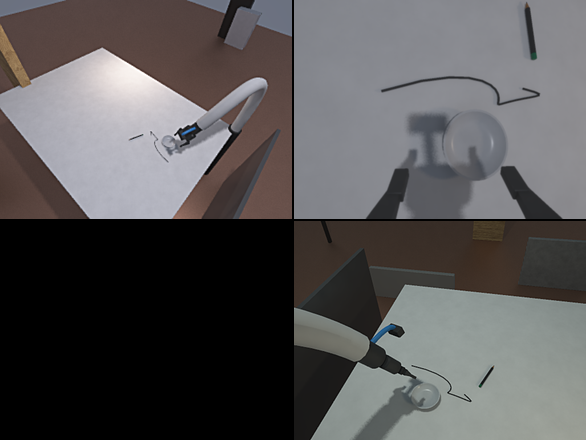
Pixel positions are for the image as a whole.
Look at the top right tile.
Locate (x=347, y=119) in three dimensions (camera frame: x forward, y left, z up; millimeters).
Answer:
(199, 114, -12)

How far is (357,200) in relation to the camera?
18.9 centimetres

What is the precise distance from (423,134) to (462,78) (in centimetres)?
9.9

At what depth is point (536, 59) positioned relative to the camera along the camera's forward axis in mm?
279

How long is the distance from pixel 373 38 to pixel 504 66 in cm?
20.1

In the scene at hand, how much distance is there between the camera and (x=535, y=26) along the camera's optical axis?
0.948ft

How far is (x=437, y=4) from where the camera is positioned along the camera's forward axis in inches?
9.87

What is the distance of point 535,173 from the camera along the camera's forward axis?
9.70 inches

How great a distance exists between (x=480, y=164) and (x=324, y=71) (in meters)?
0.24

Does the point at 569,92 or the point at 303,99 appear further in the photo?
the point at 569,92

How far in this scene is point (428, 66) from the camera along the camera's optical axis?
23.3 cm

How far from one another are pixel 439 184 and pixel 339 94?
0.17 metres

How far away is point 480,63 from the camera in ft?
0.83

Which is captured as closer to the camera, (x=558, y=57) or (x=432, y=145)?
(x=432, y=145)

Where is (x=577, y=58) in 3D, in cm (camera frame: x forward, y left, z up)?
(30.1, -25.6, 9.4)

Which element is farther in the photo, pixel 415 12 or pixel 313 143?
pixel 415 12

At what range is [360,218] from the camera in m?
0.19
